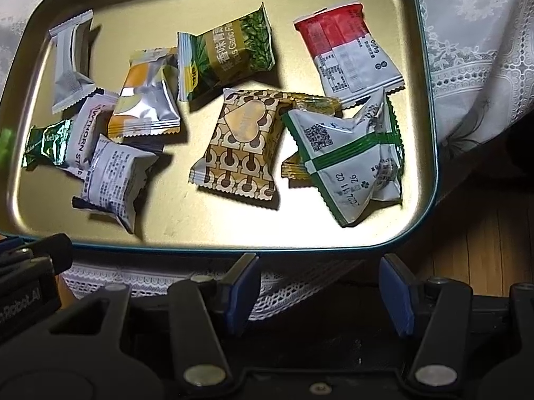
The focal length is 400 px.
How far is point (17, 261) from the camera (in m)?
0.103
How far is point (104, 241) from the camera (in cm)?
22.1
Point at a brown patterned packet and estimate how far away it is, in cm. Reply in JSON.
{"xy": [241, 148], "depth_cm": 21.0}
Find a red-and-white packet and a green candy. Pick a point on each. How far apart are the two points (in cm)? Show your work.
Red-and-white packet: pixel (347, 52), depth ≈ 23.5 cm
Green candy: pixel (46, 148), depth ≈ 22.8 cm
Difference in the image plane ≈ 21.7 cm
Depth difference = 23.5 - 22.8 = 0.7 cm
Straight-line distance = sqrt(difference in the image plane^2 + depth difference^2) = sqrt(21.7^2 + 0.7^2) = 21.7 cm
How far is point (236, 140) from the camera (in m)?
0.212
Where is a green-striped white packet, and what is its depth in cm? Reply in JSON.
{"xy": [350, 164], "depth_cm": 19.1}
